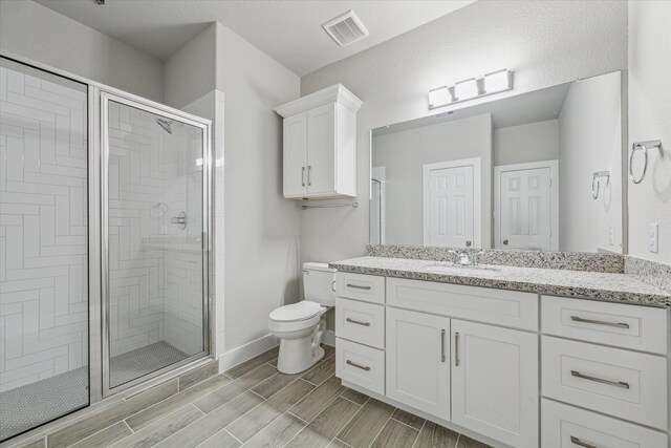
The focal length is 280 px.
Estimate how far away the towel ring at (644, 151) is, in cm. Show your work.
Opposite edges: (638, 141), (638, 184)
Physical span ≈ 19.0 cm
Apparent span = 184 - 141 = 43 px
Depth = focal length * physical span / apparent span = 280 * 19.0 / 43 = 123.7 cm
